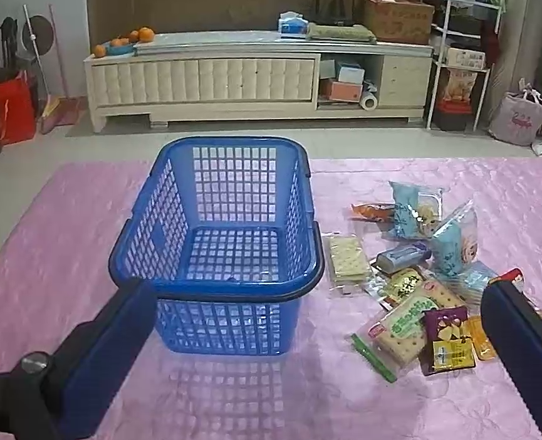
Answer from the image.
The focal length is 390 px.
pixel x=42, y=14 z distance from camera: 1545 mm
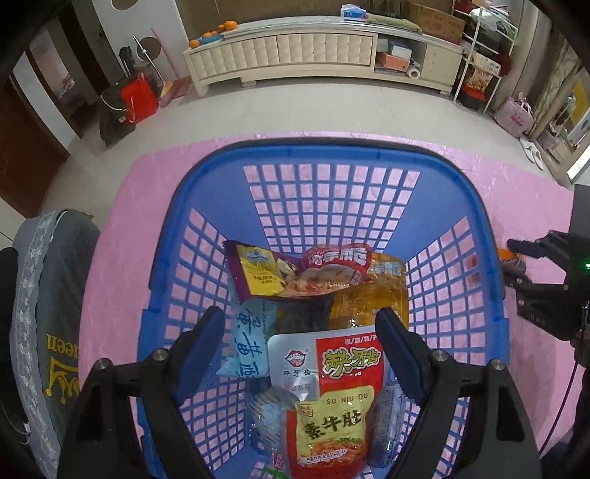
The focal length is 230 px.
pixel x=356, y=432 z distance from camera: 110 mm
